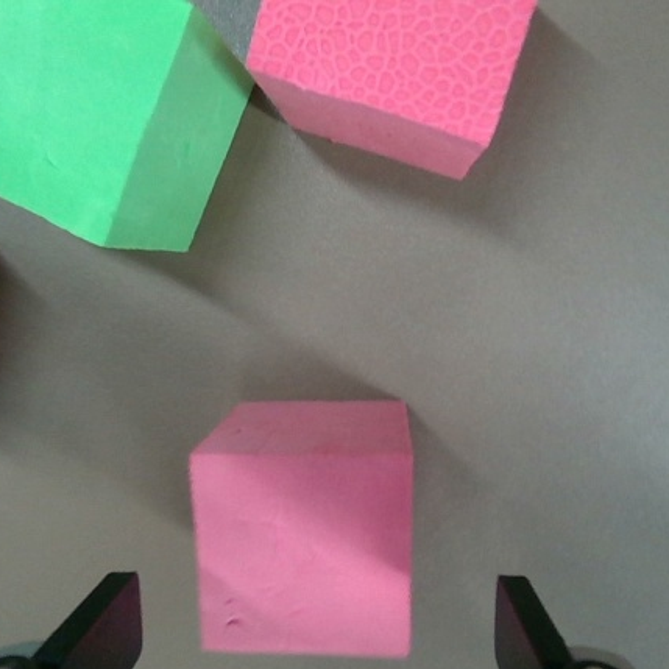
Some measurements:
- Looking at the wrist camera feed, what's the up/down separation between the green block at (56, 117) and the gripper's pointing line? A rough figure will do.
- up by 128 millimeters
- Tell me the horizontal and vertical moves to align the end effector with the red block at (304, 527). A rough figure will do.
- left by 3 millimeters / up by 23 millimeters
- Left or right of the gripper: the green block at (56, 117)?
- left
- please estimate depth for the red block at (304, 527)
A rough figure will do.
- about 161 millimeters
